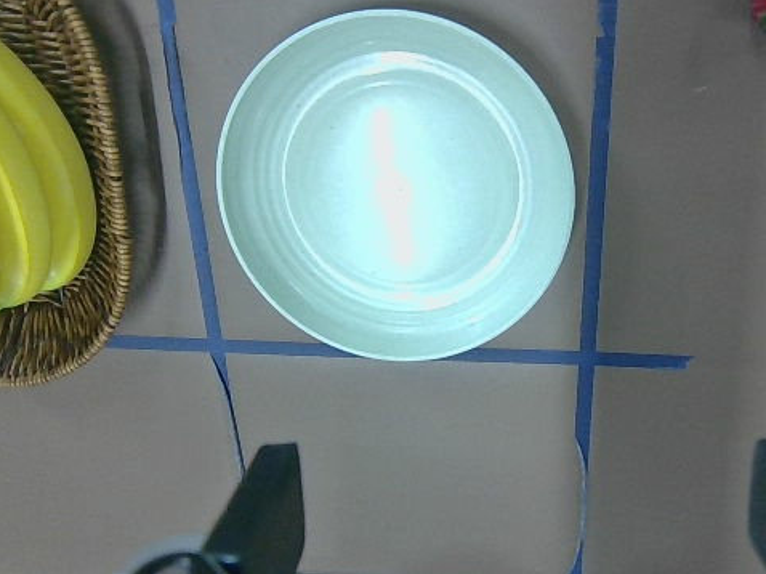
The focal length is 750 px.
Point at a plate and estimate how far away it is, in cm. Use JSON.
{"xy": [396, 191], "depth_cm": 42.4}
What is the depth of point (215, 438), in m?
0.512
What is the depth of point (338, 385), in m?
0.485
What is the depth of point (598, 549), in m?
0.517
